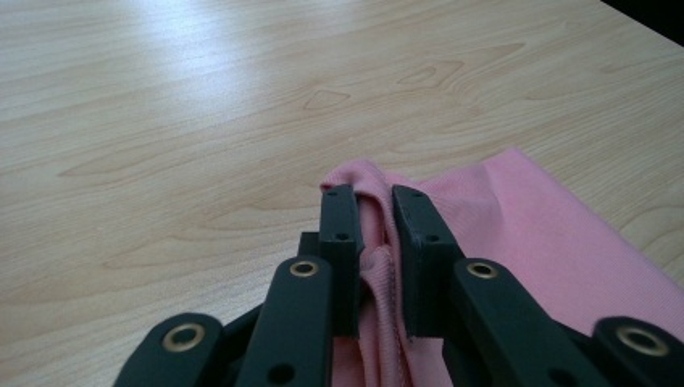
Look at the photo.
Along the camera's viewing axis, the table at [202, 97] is 8.0 inches out.
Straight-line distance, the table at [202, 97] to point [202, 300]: 4.7 inches.
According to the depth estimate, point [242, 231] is 6.2 inches from the camera.
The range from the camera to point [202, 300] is 5.4 inches.
